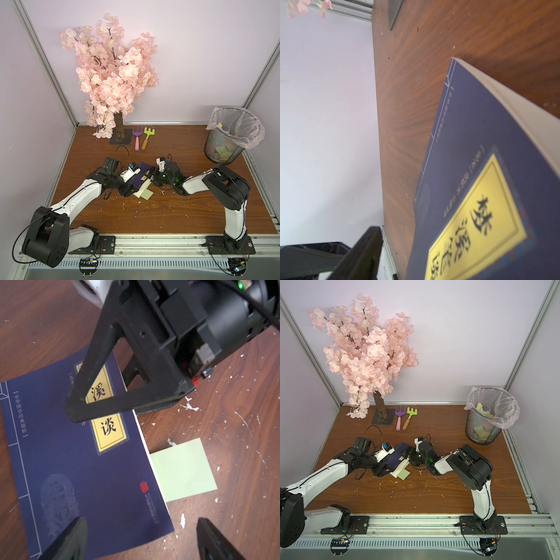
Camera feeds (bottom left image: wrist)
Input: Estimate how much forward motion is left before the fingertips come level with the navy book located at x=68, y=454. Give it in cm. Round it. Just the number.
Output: 7
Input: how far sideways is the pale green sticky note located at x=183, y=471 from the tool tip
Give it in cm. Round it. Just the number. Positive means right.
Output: +5
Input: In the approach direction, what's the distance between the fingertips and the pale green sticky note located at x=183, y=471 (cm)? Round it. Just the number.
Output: 8
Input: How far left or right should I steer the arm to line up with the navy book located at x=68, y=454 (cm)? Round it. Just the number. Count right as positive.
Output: -7
